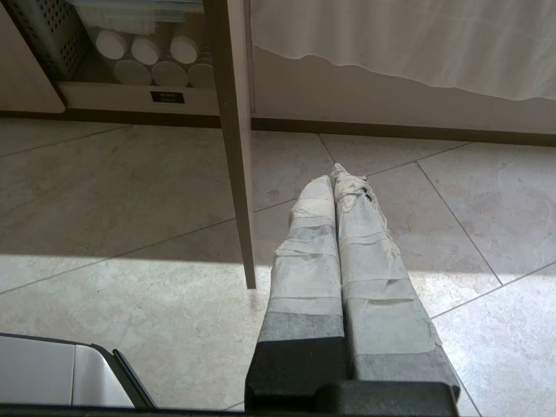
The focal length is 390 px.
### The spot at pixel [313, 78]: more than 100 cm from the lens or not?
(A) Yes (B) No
B

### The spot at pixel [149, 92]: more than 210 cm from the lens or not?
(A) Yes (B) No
B

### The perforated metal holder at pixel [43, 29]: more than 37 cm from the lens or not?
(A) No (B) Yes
B

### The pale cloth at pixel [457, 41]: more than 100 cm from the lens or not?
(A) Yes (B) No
B

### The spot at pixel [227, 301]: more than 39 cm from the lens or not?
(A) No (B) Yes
B

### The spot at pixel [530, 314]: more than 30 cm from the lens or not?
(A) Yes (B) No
A

